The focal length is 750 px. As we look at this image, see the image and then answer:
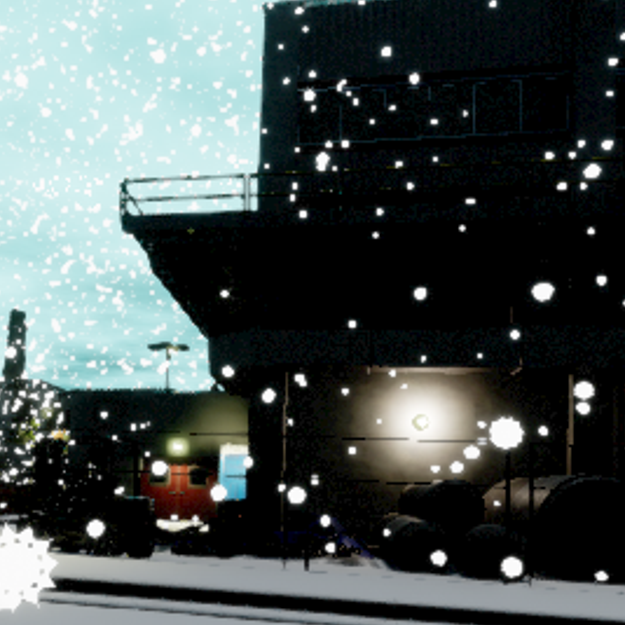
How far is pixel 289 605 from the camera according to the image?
8603mm

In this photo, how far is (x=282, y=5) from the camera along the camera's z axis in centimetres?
2305

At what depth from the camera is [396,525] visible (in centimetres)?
1504

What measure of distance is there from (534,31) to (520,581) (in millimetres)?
15245

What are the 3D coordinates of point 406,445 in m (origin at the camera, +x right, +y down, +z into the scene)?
(2.33, 3.66, 20.29)

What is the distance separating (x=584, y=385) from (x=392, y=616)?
327 centimetres

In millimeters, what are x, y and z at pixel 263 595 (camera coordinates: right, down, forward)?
(-585, 3418, 8626)

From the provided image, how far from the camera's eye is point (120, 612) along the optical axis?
800 centimetres

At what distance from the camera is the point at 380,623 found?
8.20 m

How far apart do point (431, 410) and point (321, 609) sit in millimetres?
12274

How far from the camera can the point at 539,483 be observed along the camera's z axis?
15.8m

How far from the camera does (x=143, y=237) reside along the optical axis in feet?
65.5

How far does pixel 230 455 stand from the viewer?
26162 mm

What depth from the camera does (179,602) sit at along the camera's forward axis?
8521 mm

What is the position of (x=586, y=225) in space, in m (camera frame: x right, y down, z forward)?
(6.12, -1.75, 19.79)

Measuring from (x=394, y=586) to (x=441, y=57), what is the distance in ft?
53.9

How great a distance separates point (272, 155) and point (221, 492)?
16.1 metres
